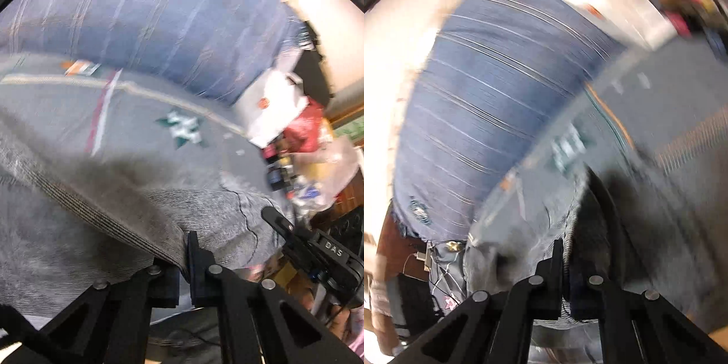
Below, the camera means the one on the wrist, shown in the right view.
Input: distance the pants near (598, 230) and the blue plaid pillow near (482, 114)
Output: 43.4 cm
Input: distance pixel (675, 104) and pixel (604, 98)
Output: 12.6 cm
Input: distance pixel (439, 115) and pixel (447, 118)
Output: 2.9 cm
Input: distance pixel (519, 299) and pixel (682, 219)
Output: 14.6 cm
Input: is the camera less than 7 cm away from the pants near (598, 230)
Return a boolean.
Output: false
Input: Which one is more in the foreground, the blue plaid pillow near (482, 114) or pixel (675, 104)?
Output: pixel (675, 104)
